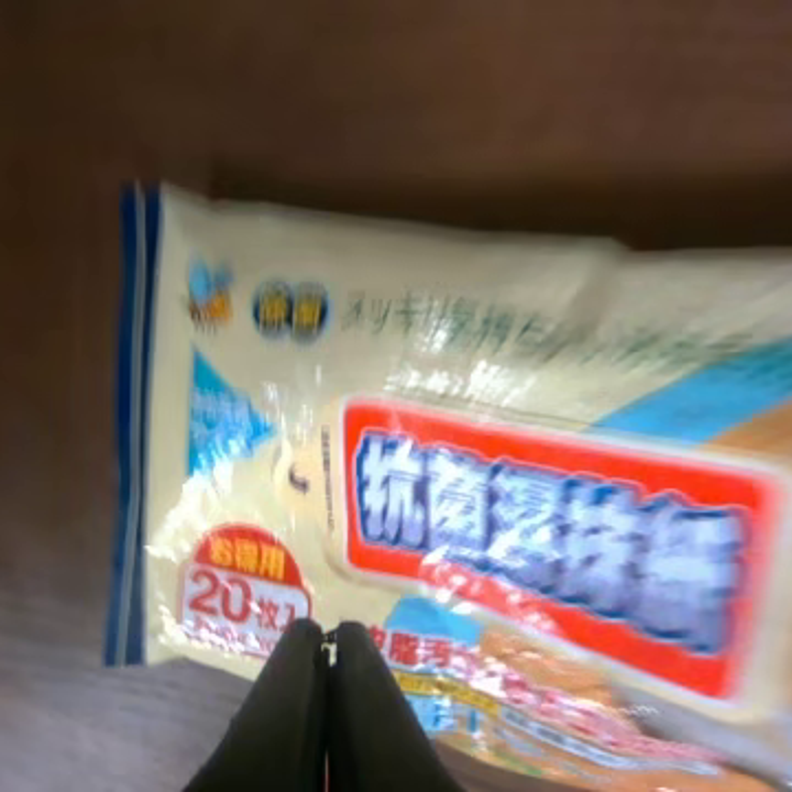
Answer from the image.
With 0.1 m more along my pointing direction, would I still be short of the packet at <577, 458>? no
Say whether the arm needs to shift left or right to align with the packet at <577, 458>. right
